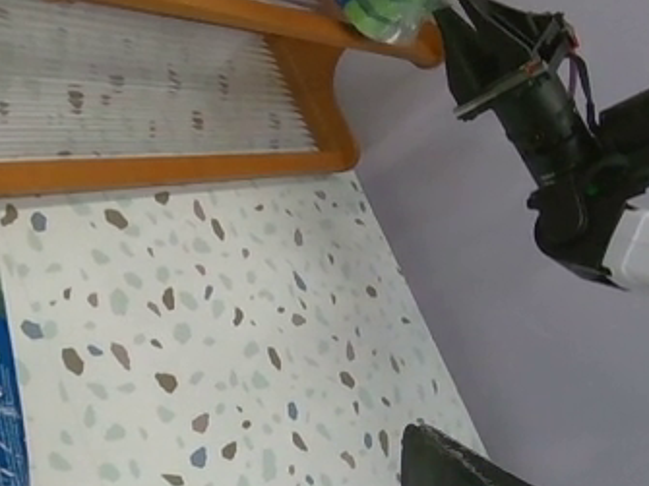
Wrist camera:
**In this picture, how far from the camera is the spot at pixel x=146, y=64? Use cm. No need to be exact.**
approx. 66 cm

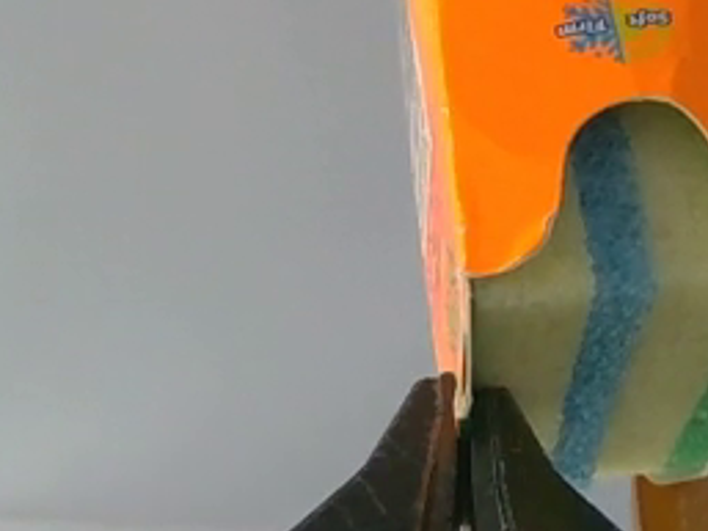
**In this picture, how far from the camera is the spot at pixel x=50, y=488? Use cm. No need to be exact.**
approx. 101 cm

